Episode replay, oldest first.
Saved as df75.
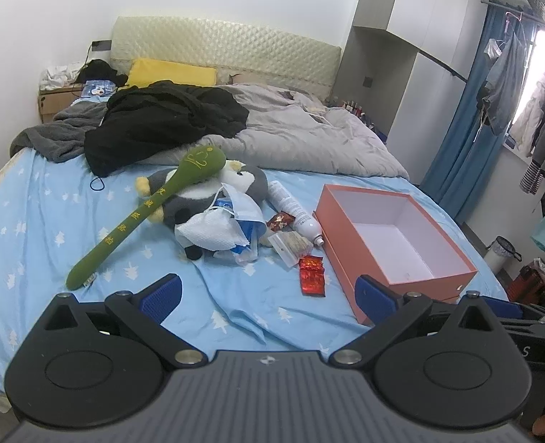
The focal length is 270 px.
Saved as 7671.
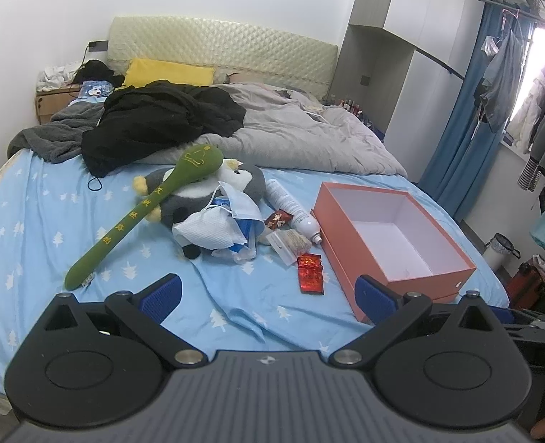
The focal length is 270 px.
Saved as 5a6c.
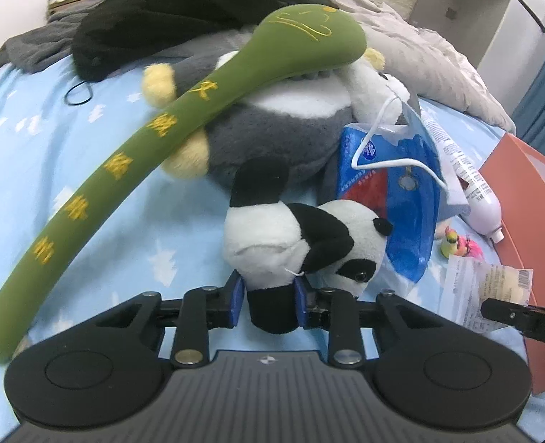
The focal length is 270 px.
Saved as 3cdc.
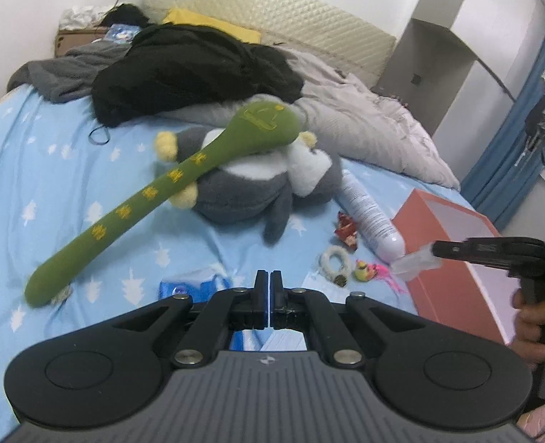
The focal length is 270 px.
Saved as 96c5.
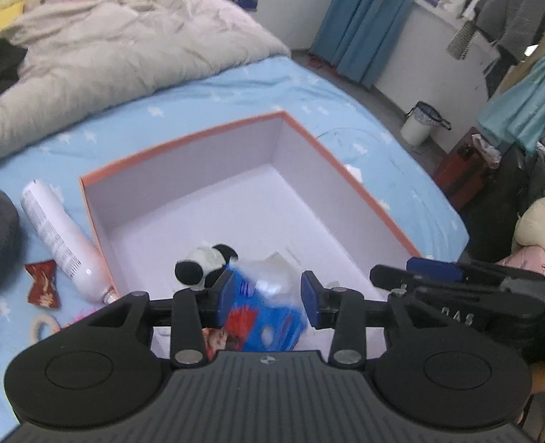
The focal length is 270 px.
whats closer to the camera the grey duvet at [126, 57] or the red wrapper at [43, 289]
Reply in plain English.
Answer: Of the two, the grey duvet at [126, 57] and the red wrapper at [43, 289], the one nearest the camera is the red wrapper.
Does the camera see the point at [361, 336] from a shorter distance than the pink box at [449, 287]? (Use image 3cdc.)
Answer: Yep
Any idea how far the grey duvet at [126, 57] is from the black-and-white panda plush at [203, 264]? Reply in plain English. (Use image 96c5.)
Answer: Straight-line distance, the grey duvet at [126, 57] to the black-and-white panda plush at [203, 264]: 17.8 in.
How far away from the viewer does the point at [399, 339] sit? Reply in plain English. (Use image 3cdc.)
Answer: The picture puts the point at [399, 339] at a depth of 2.5 in.
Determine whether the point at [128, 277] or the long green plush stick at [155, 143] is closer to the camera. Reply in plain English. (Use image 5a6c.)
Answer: From the camera's viewpoint, the closer of the point at [128, 277] and the long green plush stick at [155, 143] is the long green plush stick at [155, 143].
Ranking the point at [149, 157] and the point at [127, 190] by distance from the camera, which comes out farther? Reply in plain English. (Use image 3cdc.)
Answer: For the point at [149, 157] versus the point at [127, 190], the deeper object is the point at [149, 157].
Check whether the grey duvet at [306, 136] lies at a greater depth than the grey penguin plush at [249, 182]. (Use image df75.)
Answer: Yep
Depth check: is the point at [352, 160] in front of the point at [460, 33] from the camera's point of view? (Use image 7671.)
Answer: Yep
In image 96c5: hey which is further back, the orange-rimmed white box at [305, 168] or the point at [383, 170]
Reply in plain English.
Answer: When the orange-rimmed white box at [305, 168] and the point at [383, 170] are compared by camera distance, the farther is the point at [383, 170].
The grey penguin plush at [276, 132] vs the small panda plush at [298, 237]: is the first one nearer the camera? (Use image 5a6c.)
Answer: Nope
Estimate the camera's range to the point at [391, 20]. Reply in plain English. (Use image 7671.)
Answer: The z-distance from the camera to the point at [391, 20] is 53.5 in.
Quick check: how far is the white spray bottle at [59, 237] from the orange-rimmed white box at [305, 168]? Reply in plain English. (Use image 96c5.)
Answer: The actual distance between the white spray bottle at [59, 237] and the orange-rimmed white box at [305, 168] is close to 14.2 in.
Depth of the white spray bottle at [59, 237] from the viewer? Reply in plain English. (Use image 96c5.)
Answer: The distance from the camera to the white spray bottle at [59, 237] comes out to 10.2 in.
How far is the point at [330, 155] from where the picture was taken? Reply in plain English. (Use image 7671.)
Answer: The point at [330, 155] has a depth from the camera of 37.5 in.
